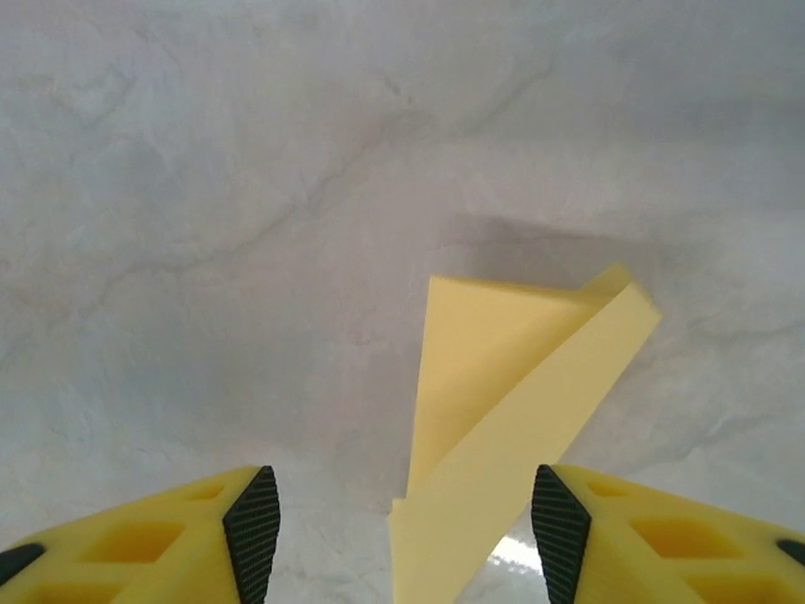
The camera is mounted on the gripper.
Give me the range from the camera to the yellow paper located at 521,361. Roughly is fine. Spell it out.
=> one hundred sixty-seven millimetres
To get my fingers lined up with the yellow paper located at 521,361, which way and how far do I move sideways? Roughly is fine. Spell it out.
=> right: forty millimetres
